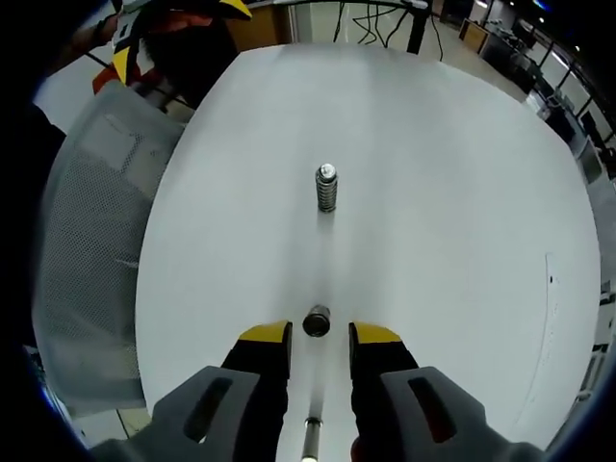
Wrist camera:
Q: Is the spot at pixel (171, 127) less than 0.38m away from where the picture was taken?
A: Yes.
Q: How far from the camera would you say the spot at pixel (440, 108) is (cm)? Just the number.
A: 22.6
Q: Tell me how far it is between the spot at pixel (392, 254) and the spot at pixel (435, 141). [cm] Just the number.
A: 16.2
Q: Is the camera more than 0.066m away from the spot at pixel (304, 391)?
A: Yes.
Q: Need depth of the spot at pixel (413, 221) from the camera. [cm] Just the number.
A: 18.0
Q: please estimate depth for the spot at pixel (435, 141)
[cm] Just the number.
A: 20.7
